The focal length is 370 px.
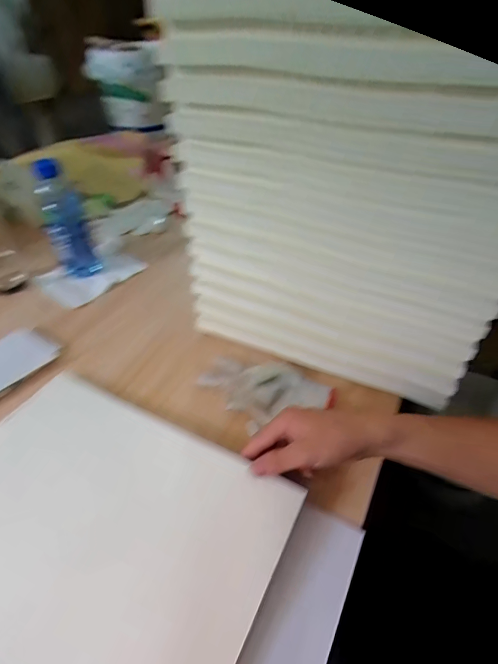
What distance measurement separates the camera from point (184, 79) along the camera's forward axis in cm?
36.5

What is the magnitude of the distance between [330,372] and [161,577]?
31.9 cm

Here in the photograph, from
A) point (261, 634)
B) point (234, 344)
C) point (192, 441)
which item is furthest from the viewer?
point (234, 344)

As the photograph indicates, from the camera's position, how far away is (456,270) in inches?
14.92

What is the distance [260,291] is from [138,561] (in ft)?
1.128

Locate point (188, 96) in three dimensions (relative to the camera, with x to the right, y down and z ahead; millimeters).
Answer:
(-61, -239, 375)

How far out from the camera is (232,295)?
1.762 ft

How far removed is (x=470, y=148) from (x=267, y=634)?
467 millimetres

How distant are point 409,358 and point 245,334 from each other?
0.230 meters

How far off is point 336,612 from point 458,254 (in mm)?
369

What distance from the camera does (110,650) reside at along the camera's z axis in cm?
32.4

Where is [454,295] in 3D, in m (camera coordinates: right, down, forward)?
(0.220, -0.039, 0.396)

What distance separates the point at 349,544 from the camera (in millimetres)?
382

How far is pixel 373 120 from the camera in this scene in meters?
0.313

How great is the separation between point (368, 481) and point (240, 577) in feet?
0.546

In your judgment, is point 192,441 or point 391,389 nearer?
point 192,441

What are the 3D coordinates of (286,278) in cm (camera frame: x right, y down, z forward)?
(4.8, -6.9, 47.8)

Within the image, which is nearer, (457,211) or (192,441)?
(457,211)

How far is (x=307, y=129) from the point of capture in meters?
0.349

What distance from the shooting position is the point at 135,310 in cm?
63.4

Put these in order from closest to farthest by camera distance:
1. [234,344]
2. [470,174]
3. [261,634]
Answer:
[470,174], [261,634], [234,344]

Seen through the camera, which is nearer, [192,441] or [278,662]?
[278,662]

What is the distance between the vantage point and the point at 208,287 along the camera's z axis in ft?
1.797
